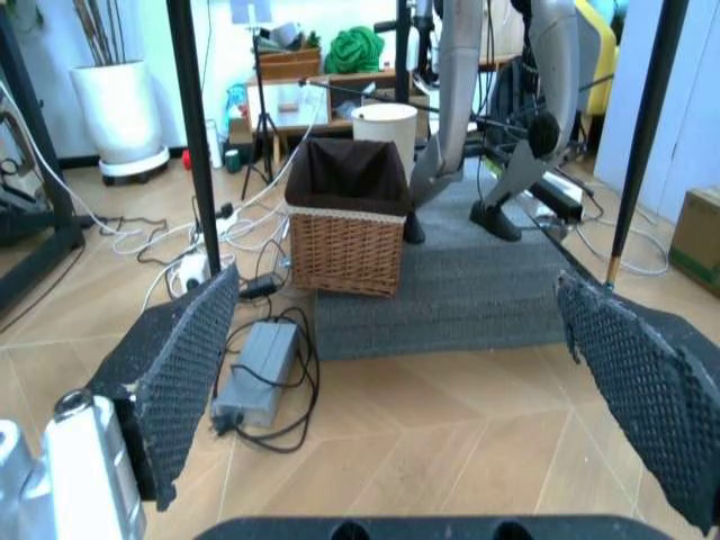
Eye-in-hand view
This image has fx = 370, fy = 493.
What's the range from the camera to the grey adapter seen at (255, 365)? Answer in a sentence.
It's about 0.94m away.
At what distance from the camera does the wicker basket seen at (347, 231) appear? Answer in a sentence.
It's roughly 0.94m from the lens.
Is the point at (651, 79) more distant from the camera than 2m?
No.
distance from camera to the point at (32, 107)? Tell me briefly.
Looks like 1.37m.
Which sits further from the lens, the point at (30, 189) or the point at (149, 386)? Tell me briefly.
Farther: the point at (30, 189)
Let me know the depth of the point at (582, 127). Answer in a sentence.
The camera is 1.91m from the point at (582, 127).
